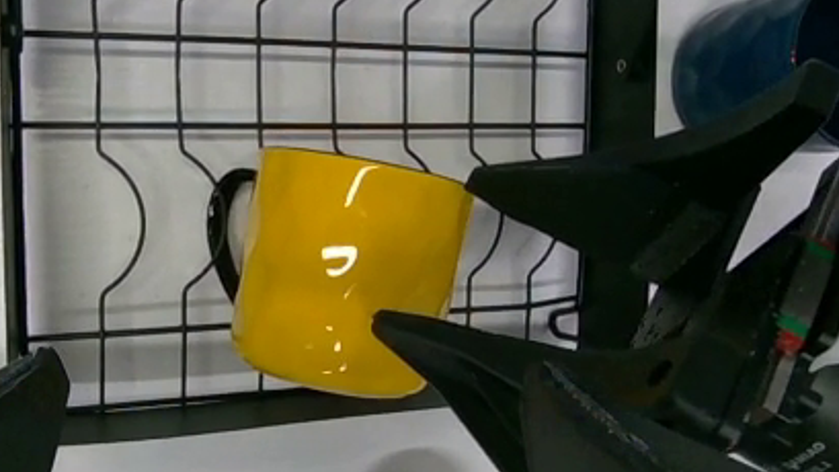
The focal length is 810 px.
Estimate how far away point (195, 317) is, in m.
0.38
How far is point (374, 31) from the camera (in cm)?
39.7
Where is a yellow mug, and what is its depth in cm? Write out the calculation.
Location: (337, 273)
Opposite edges: (316, 389), (362, 158)
Apparent size = √((362 − 316)² + (389 − 158)²) = 236 px
Real size ≈ 8.4 cm
Depth = focal length × real size ÷ apparent size = 810 × 8.4 ÷ 236 = 28.8 cm
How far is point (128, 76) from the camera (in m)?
0.36
